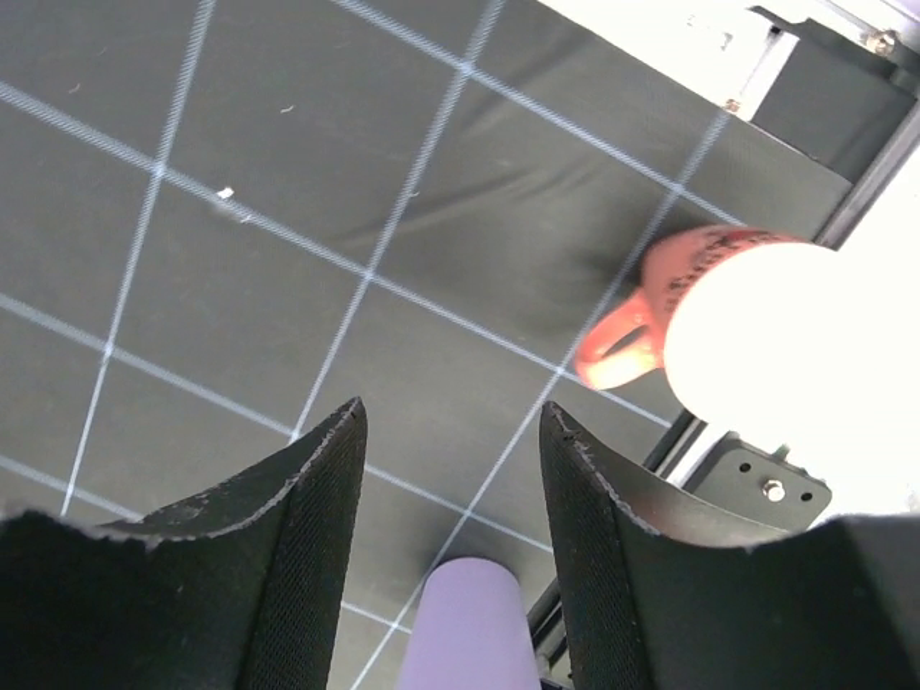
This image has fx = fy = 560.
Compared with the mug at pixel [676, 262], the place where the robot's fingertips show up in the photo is lower.
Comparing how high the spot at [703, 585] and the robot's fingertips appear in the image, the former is lower.
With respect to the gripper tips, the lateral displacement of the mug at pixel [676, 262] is 8.4 centimeters to the right.
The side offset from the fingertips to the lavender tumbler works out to 0.7 centimeters to the right.
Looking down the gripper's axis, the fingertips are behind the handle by 5.2 centimeters.
